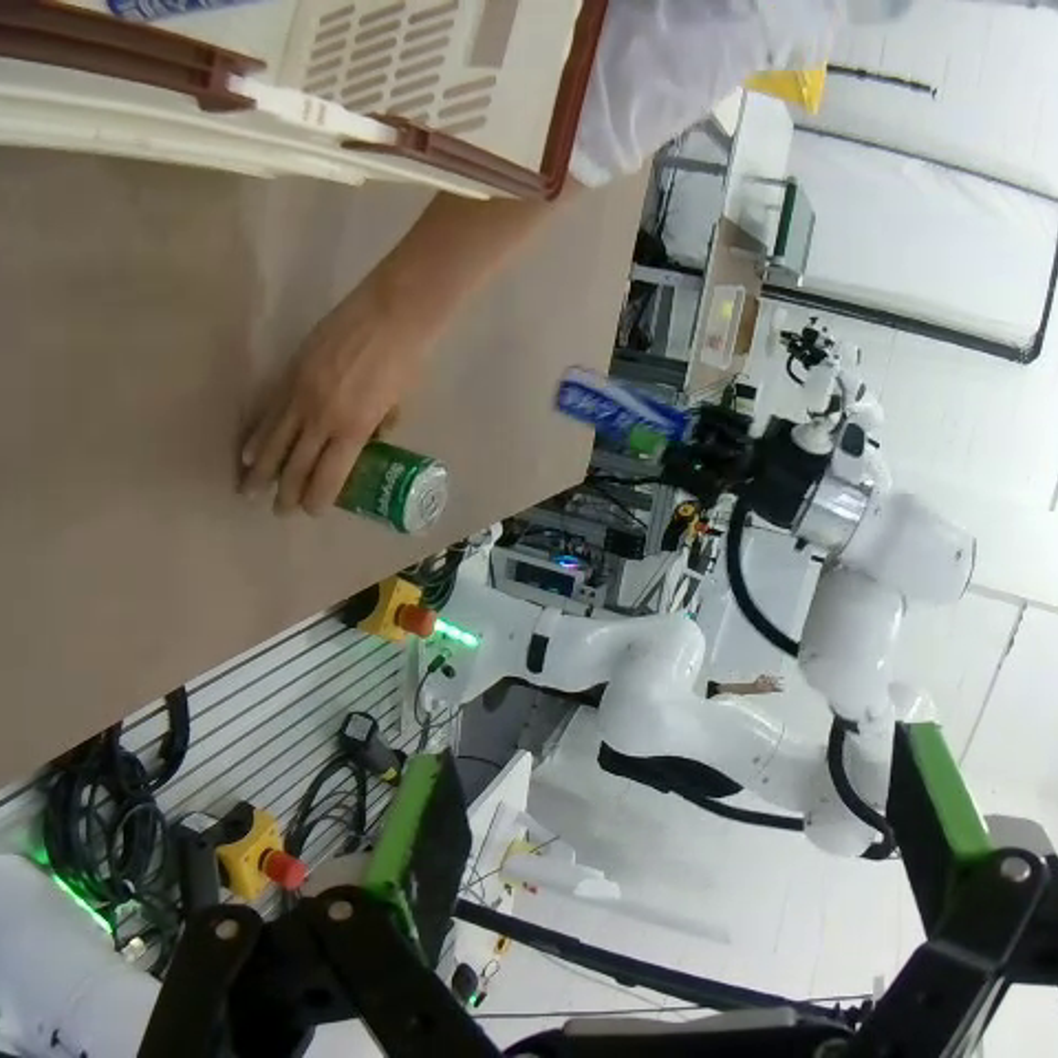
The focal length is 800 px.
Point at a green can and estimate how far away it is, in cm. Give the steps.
Position in the image: (397, 486)
Opposite edges: (383, 522), (411, 453)
Apparent span = √((411 - 383)² + (522 - 453)²) = 74 px
Actual span ≈ 5.3 cm
Distance from the camera = focal length · actual span / apparent span = 800 · 5.3 / 74 = 57.3 cm
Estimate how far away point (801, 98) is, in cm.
124.9
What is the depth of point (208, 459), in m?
0.47
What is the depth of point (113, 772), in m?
0.56
